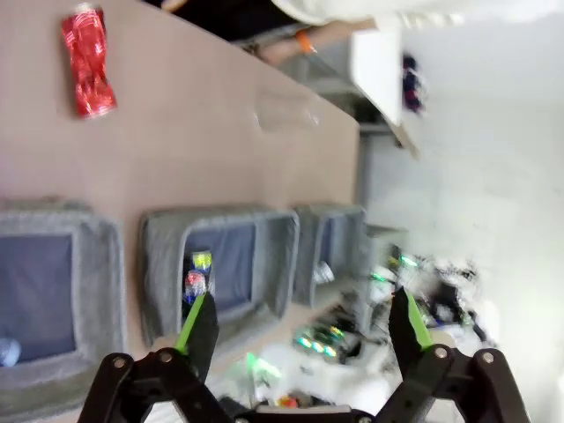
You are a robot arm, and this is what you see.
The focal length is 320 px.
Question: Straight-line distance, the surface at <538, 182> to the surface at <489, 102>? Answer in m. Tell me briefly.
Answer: I'd say 0.97 metres.

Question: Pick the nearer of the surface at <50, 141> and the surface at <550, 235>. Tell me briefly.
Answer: Looks like the surface at <50, 141>.

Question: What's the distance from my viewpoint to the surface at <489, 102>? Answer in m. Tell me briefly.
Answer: The camera is 2.68 metres from the surface at <489, 102>.

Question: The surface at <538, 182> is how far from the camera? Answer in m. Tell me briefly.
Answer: It's about 2.47 metres away.

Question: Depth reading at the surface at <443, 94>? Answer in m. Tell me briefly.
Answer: The depth is 2.91 metres.

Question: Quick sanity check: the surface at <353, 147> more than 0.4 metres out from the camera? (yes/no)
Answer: yes

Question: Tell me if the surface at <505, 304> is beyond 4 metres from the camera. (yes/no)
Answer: no

